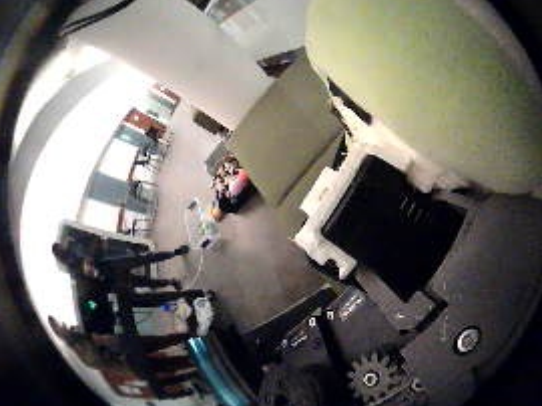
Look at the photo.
<question>Point (209, 197) from point (183, 224), distance? (in metres)</question>
<answer>0.74</answer>
<question>how far between point (282, 208) and point (326, 95)
(in metres)</question>
<answer>0.48</answer>
<question>quick q: point (267, 97) under 1 m from the cam? Return a boolean.</question>
<answer>true</answer>
<question>Depth reading at point (209, 197)? (in metres)</question>
<answer>1.78</answer>
<question>Range to point (282, 208)? (in metres)</question>
<answer>0.51</answer>
